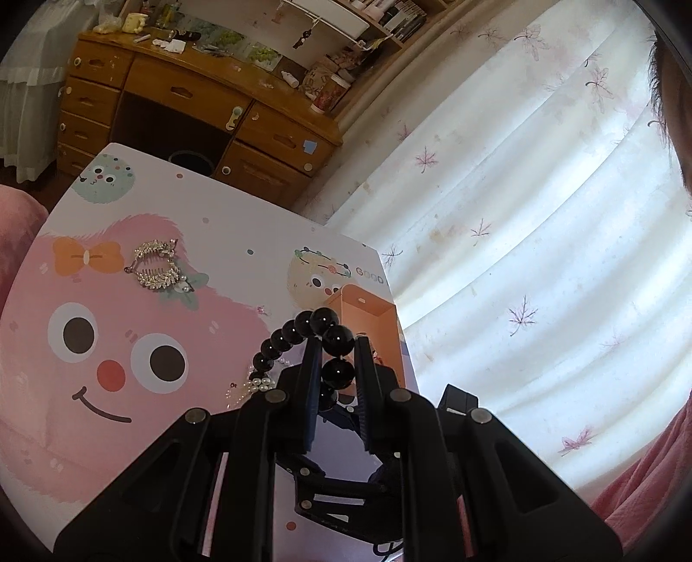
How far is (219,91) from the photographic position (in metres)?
0.661

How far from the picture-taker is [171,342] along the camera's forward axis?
0.257 metres

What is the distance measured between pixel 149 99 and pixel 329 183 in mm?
756

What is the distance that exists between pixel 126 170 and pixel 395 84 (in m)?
0.881

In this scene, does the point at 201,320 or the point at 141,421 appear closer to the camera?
the point at 141,421

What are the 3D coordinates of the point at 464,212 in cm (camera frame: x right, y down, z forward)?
(25.5, -12.0, 49.4)

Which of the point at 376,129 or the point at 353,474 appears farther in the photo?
the point at 376,129

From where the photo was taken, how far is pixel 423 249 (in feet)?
1.859

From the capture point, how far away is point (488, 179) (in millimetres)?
450

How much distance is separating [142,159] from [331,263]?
0.440 m

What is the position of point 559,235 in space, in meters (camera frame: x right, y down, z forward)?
(0.347, -0.056, 0.311)

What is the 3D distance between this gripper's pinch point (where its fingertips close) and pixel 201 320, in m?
0.243

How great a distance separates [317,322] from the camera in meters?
0.132

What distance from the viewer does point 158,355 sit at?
0.237 metres

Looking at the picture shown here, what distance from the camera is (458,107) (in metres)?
0.504

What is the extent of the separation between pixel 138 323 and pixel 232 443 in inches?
10.81

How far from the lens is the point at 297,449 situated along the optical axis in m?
0.065

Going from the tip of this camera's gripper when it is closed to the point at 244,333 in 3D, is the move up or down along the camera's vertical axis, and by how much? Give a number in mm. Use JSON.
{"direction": "down", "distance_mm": 48}

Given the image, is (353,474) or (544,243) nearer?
(353,474)

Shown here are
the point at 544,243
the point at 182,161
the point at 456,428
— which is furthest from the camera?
the point at 182,161

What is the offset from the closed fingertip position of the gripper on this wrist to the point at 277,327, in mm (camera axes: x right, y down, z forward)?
(-90, 45, 240)

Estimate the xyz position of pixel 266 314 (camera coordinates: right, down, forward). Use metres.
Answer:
(-0.106, 0.062, 0.371)

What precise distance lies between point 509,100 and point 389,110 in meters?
0.413

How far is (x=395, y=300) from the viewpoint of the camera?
61.7 centimetres

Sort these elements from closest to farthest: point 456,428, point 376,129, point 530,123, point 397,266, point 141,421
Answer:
point 456,428 < point 141,421 < point 530,123 < point 397,266 < point 376,129

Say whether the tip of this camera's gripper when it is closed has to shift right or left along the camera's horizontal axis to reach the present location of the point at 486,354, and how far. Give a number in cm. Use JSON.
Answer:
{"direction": "right", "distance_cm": 25.4}

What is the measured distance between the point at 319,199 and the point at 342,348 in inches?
32.71
